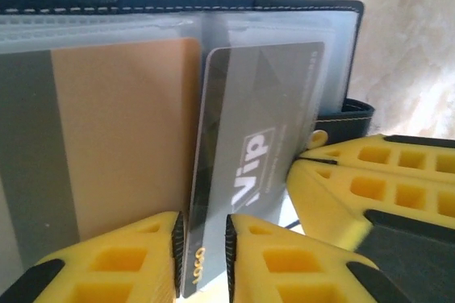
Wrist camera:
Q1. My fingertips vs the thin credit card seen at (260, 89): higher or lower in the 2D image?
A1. Lower

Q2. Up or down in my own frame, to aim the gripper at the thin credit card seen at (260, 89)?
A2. Up

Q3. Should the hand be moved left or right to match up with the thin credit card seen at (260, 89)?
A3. Right!

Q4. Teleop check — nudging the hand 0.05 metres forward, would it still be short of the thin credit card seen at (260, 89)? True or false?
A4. false

